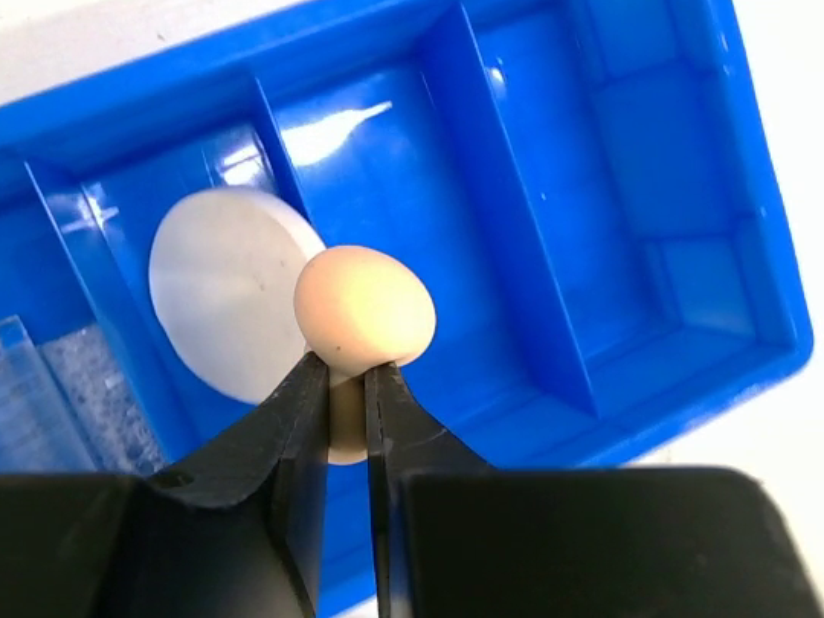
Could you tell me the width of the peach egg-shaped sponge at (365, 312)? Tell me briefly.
Best guess: 1.2 in.
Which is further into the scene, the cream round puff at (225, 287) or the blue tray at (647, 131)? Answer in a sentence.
The blue tray is further away.
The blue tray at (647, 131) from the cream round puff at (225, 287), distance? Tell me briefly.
Best guess: 8.0 in.
